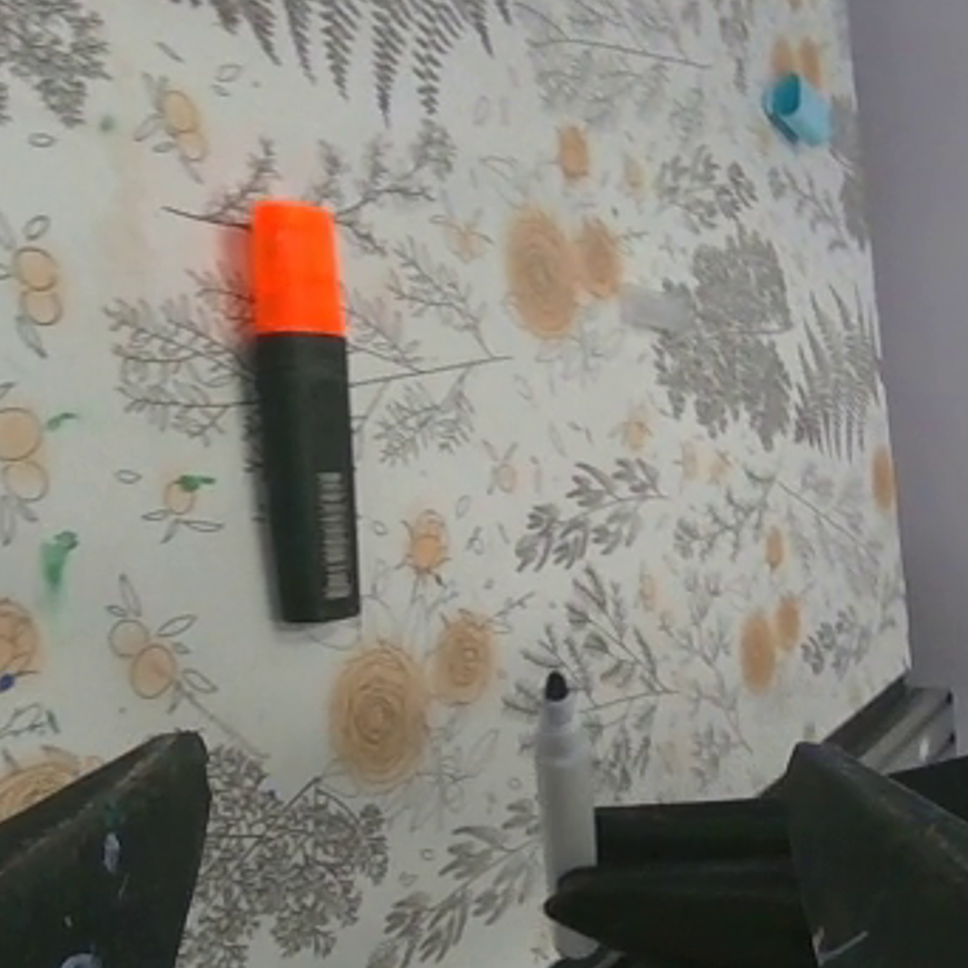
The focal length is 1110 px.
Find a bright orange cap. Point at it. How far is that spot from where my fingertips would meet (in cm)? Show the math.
Where the fingertips would meet: at (494, 764), depth ~ 14.9 cm
Bright orange cap: at (290, 230), depth ~ 27.4 cm
Ahead = object depth - fingertip depth = 27.4 - 14.9 = 12.5 cm
Right of the fingertips ~ -5.2 cm
Down from the fingertips ~ -11.7 cm
Straight-line distance = sqrt(ahead**2 + right**2 + down**2) = sqrt(12.5**2 + (-5.2)**2 + (-11.7)**2) = 17.9 cm
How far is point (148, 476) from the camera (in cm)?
25.7
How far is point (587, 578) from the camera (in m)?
0.407
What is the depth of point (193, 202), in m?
0.269
